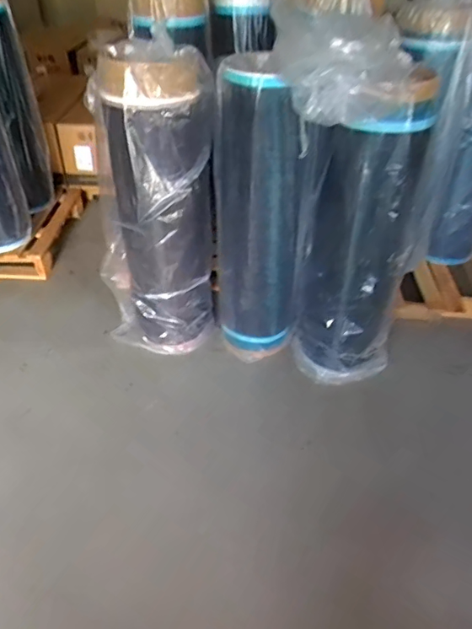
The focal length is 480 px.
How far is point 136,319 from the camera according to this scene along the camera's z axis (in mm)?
2125

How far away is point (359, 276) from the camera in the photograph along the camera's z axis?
1615 millimetres

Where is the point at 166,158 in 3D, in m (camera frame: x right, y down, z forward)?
(-0.235, -0.527, 1.636)

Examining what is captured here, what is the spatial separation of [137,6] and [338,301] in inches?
61.29

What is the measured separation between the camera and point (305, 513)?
202.9cm

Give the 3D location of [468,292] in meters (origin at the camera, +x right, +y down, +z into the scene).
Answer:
(1.075, -0.103, 2.236)

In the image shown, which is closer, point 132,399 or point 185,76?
point 185,76

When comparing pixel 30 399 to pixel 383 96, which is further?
pixel 30 399

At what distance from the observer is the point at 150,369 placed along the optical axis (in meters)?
1.992

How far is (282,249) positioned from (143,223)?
1.701ft

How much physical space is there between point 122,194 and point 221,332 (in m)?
0.688

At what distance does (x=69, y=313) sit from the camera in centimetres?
216.7

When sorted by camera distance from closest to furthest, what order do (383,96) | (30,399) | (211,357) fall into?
(383,96) → (30,399) → (211,357)

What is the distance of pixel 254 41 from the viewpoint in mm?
2311

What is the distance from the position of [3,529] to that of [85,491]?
0.262 m

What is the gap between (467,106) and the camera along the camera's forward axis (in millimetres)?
1952

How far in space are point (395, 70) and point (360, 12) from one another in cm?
95.5

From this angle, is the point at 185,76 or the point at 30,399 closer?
the point at 185,76

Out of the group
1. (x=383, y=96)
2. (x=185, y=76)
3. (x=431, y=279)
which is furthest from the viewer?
(x=431, y=279)

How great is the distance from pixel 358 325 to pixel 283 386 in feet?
1.638

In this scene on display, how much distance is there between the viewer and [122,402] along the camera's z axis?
1898 millimetres

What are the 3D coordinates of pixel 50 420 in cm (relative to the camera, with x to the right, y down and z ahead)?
(-69.4, 39.7, 181.3)

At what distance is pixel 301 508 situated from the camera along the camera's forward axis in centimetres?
204.5
